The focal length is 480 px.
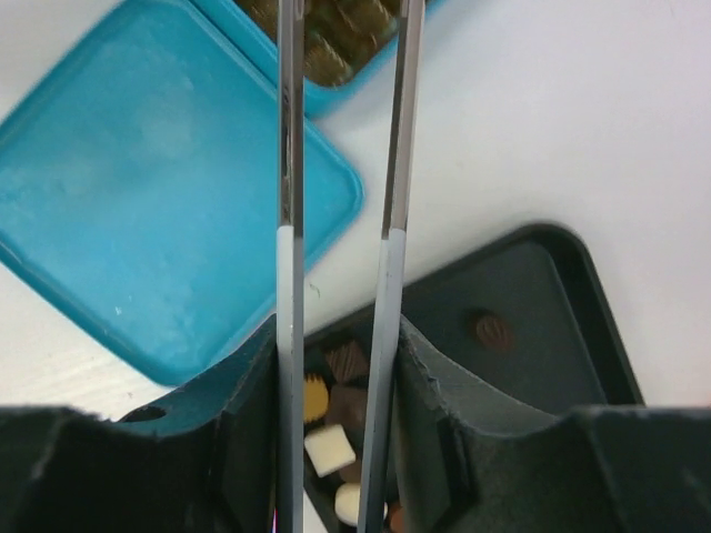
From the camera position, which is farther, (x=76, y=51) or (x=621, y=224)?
(x=621, y=224)

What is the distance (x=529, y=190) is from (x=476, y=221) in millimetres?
45

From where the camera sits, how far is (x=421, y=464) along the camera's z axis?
81 millimetres

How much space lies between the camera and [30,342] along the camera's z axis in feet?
0.946

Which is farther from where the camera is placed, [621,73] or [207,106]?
[621,73]

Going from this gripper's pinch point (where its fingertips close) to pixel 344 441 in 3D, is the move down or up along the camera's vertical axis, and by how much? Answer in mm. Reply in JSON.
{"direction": "down", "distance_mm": 98}

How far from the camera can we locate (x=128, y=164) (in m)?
0.286

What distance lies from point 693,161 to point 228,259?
0.346 metres

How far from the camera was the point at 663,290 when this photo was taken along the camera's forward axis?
36.9cm

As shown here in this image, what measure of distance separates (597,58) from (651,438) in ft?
1.229

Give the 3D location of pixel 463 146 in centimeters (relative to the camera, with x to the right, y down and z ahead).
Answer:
(7.3, -8.2, 32.8)

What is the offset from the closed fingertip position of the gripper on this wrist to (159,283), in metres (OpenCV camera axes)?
(-0.117, -0.006, 0.148)

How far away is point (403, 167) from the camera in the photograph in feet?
0.382

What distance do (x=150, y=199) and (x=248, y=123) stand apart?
7.6cm

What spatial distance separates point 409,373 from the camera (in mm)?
99

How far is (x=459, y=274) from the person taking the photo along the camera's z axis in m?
0.333

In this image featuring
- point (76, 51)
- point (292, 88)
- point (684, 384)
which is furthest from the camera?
point (684, 384)

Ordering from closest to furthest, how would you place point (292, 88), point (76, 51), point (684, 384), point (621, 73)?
point (292, 88), point (76, 51), point (621, 73), point (684, 384)

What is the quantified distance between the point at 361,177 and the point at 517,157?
0.111 meters

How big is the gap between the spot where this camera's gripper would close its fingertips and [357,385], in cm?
18.1

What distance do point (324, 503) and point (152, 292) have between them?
0.178 metres

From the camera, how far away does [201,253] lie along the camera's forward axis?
300mm

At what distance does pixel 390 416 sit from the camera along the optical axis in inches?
4.40

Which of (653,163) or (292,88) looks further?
(653,163)

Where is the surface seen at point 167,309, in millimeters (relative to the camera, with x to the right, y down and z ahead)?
(-119, 27, 300)

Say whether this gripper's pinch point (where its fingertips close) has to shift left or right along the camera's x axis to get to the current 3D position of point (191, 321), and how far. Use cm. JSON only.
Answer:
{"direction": "left", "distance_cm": 9.9}

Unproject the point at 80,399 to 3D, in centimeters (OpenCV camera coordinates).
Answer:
(-17.4, 8.4, 29.7)
